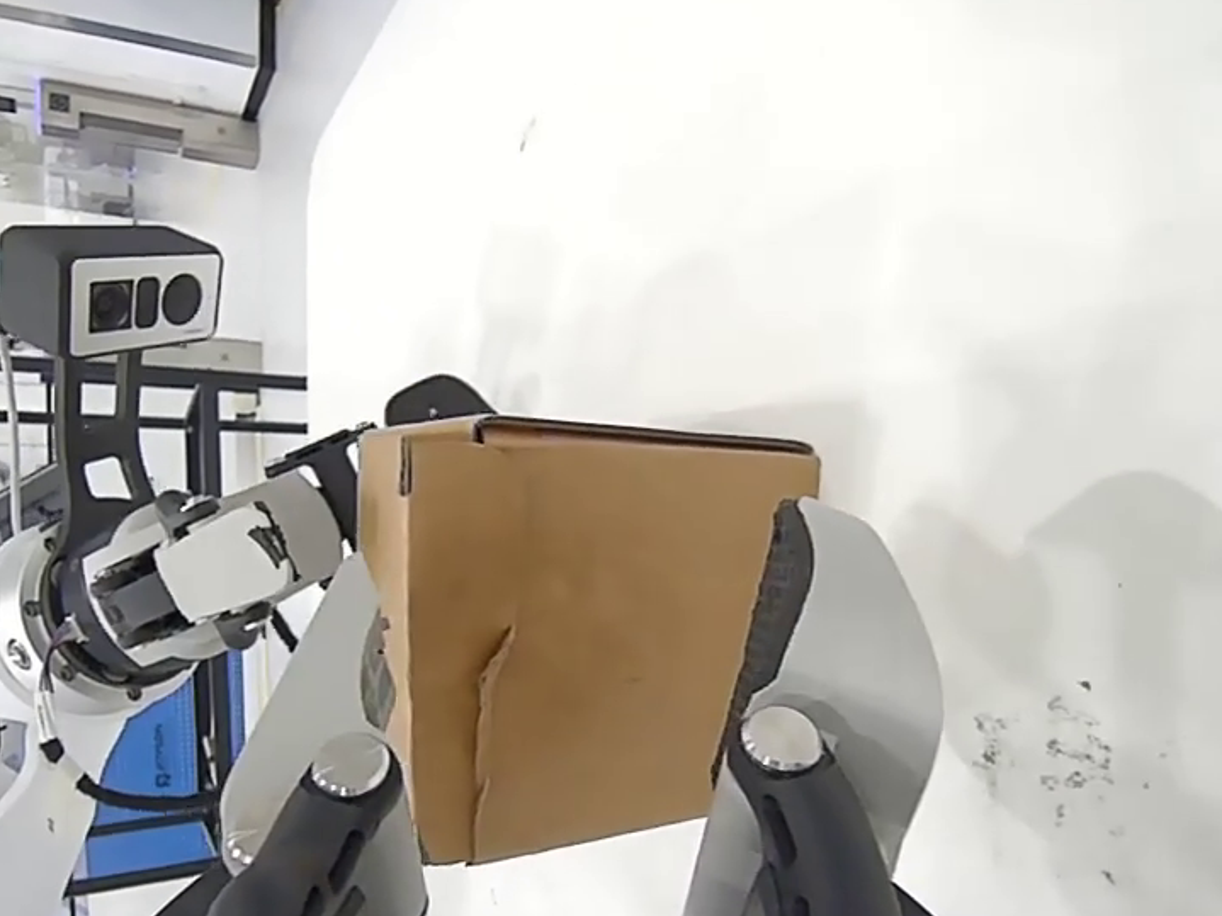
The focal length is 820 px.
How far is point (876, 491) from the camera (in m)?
0.17
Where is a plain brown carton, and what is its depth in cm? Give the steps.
Position in the image: (565, 583)
Endpoints: (588, 425), (588, 840)
Size in pixels = 840 - 425 = 415 px
Actual size ~ 7.7 cm
Distance = focal length * actual size / size in pixels = 820 * 7.7 / 415 = 15.2 cm
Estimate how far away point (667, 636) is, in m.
0.15
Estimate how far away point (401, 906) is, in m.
0.09
